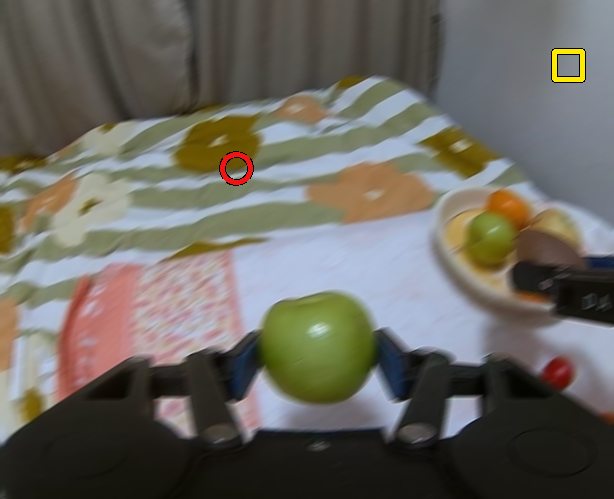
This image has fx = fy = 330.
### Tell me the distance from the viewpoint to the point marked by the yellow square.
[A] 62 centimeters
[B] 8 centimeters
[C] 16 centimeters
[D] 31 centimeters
A

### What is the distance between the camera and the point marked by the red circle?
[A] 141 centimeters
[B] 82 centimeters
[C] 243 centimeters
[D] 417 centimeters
B

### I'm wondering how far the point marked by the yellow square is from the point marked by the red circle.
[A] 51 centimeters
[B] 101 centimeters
B

